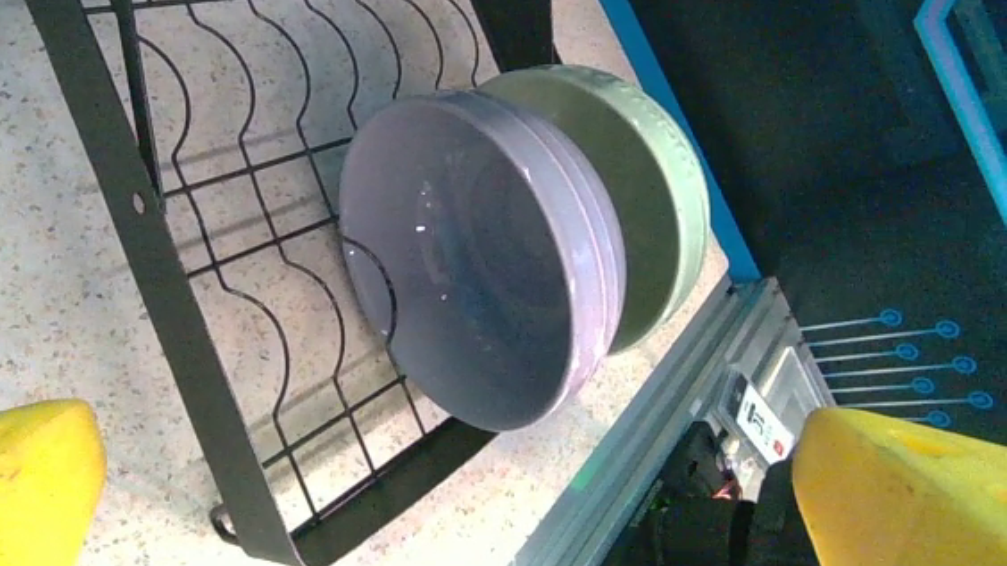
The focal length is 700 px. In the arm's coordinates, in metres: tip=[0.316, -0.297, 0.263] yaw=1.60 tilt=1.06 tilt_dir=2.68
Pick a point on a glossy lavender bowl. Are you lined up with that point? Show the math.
Glossy lavender bowl: pixel (481, 270)
Where the gripper would land if lowered straight down: (37, 463)
Offset right in the image ≈ 0.174 m
Offset up in the image ≈ 0.097 m
Image right, in the arm's axes = (cos(yaw), sin(yaw)) = (cos(1.60), sin(1.60)) = (-0.029, 1.000)
Image up, in the arm's axes = (-sin(yaw), cos(yaw)) = (-1.000, -0.029)
Move = offset right × image right + offset up × image up = 0.174 × (-0.029, 1.000) + 0.097 × (-1.000, -0.029) = (-0.102, 0.171) m
Goal = tip + move = (0.316, -0.297) + (-0.102, 0.171) = (0.214, -0.126) m
Distance to move = √((-0.102)² + 0.171²) = 0.199 m
Lined up (within 0.02 m)? 0.199 ≥ 0.02, so no
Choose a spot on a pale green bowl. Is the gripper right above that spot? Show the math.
Pale green bowl: pixel (650, 190)
Where the gripper would land if lowered straight down: (37, 463)
Offset right in the image ≈ 0.187 m
Offset up in the image ≈ 0.115 m
Image right, in the arm's axes = (cos(yaw), sin(yaw)) = (cos(1.60), sin(1.60)) = (-0.029, 1.000)
Image up, in the arm's axes = (-sin(yaw), cos(yaw)) = (-1.000, -0.029)
Move = offset right × image right + offset up × image up = 0.187 × (-0.029, 1.000) + 0.115 × (-1.000, -0.029) = (-0.120, 0.184) m
Goal = tip + move = (0.316, -0.297) + (-0.120, 0.184) = (0.196, -0.113) m
Distance to move = √((-0.120)² + 0.184²) = 0.220 m
Lined up (within 0.02 m)? 0.220 ≥ 0.02, so no
